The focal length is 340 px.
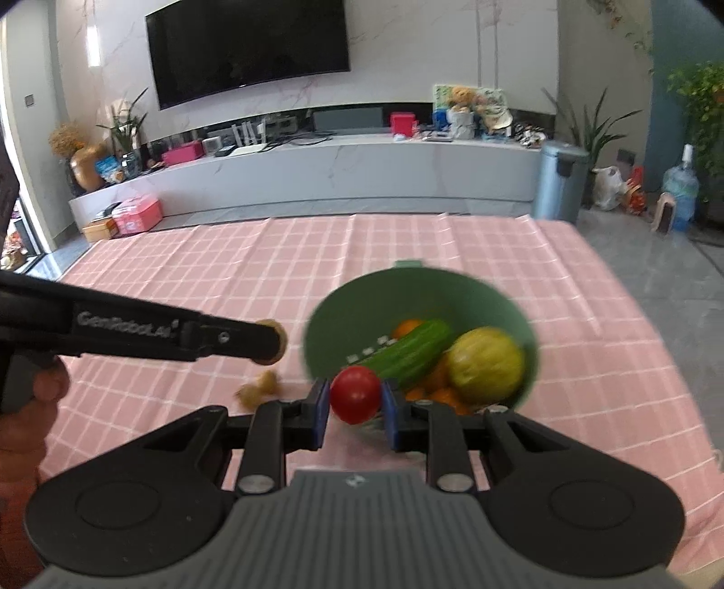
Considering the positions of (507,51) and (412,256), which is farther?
(507,51)

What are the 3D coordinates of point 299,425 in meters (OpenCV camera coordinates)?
(-0.017, 0.035, 0.096)

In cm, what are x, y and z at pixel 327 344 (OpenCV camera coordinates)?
(-2.8, 3.5, 31.9)

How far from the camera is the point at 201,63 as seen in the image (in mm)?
1451

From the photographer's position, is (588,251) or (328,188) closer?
(588,251)

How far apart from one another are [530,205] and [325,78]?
1.351 metres

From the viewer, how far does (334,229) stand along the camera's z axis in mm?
609

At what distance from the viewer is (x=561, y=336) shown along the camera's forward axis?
35.8cm

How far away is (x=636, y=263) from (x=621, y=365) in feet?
4.425

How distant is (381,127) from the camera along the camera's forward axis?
5.917 feet

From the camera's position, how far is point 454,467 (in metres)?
0.064

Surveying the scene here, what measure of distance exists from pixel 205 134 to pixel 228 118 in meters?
0.212

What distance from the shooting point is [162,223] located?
188.7cm

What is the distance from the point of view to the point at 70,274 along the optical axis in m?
0.616

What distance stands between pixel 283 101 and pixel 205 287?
5.553 ft

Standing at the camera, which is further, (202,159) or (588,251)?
(202,159)

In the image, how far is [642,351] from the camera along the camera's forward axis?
1.044 feet

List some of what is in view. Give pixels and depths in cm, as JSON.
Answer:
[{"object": "red tomato", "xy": [355, 393], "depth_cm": 14.5}, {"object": "white counter", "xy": [340, 167], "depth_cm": 169.5}, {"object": "cucumber", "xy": [412, 351], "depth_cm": 26.0}, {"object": "yellow-green pear", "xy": [487, 364], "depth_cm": 23.4}]
